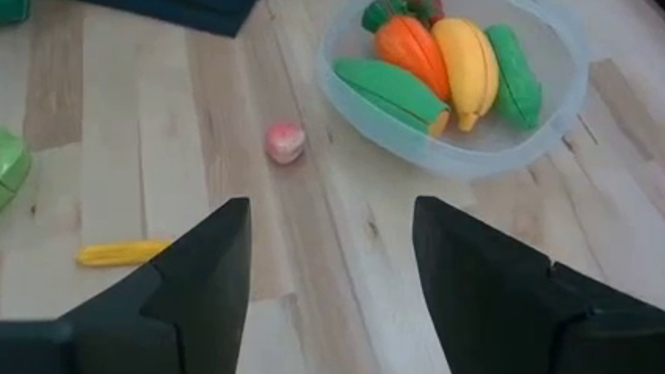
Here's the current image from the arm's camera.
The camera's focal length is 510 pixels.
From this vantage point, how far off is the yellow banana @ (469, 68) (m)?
0.35
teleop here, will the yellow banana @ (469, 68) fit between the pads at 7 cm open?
Yes.
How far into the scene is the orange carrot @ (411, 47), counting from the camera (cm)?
37
